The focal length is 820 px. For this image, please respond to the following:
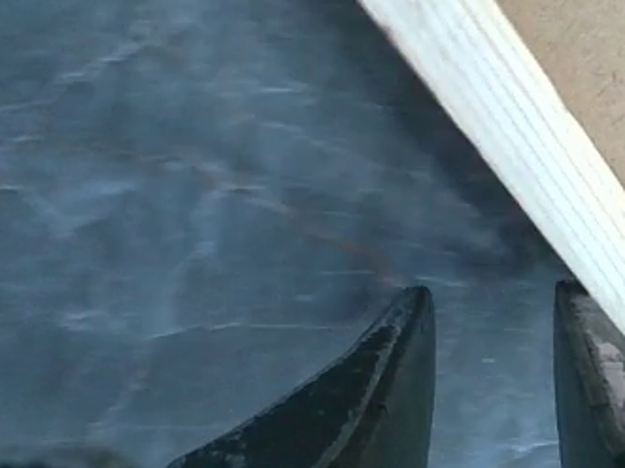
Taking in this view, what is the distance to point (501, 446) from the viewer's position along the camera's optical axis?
0.169m

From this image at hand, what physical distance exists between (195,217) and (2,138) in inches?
1.17

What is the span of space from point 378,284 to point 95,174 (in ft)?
0.163

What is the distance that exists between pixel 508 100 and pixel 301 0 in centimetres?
3.5

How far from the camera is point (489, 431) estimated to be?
0.167 metres

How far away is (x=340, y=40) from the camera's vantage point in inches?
5.03

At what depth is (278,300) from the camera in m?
0.149

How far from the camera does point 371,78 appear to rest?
5.15 inches

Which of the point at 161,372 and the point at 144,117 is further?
the point at 161,372

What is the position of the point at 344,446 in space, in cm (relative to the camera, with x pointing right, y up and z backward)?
(0.3, -2.0, -8.0)

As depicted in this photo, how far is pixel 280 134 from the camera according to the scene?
5.30 inches

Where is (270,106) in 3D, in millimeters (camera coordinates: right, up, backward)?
(-6, 20, -132)

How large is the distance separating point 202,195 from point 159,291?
0.063ft

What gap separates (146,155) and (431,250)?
5.0 cm

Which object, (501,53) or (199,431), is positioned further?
(199,431)

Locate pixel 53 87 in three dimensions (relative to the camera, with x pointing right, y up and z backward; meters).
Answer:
(-0.037, 0.022, -0.129)

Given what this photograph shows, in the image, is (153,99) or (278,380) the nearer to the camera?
(153,99)

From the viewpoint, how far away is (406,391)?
103 mm

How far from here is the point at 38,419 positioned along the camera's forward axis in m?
0.156

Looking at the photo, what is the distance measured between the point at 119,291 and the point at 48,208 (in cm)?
1.8

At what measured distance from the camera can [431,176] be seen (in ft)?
0.458
